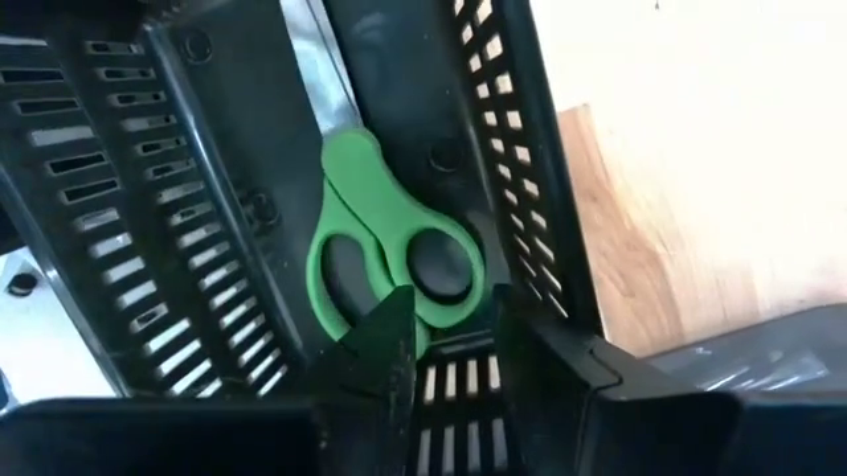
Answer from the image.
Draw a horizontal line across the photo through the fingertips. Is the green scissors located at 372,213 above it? Yep.
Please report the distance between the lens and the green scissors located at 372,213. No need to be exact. 13 centimetres.
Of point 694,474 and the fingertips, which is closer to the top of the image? The fingertips.
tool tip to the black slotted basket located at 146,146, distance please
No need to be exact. 10 centimetres.
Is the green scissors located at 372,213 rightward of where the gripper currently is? Nope.
